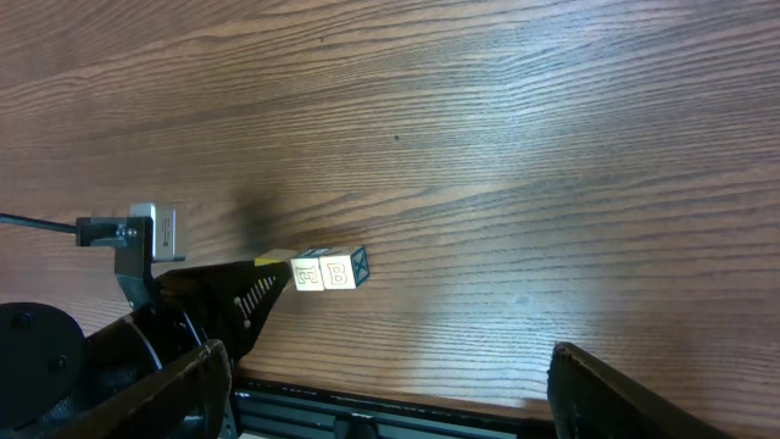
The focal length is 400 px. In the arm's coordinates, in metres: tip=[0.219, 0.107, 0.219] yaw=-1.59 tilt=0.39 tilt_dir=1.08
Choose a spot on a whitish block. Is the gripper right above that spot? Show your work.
Whitish block: pixel (345, 261)
Going straight down, the gripper lands at: (491, 193)
Error right in the image: about -0.112 m
Error up in the image: about -0.061 m
Image right, in the arm's axes = (cos(yaw), sin(yaw)) = (cos(-1.59), sin(-1.59)) = (-0.019, -1.000)
Image up, in the arm's axes = (-sin(yaw), cos(yaw)) = (1.000, -0.019)
Move = error right * image right + error up * image up = -0.112 * (-0.019, -1.000) + (-0.061) * (1.000, -0.019) = (-0.059, 0.113) m
New position = tip + move = (0.219, 0.107) + (-0.059, 0.113) = (0.160, 0.220) m
Length of the move = sqrt((-0.059)^2 + 0.113^2) = 0.127 m
Lined up (within 0.02 m)? 0.127 >= 0.02, so no
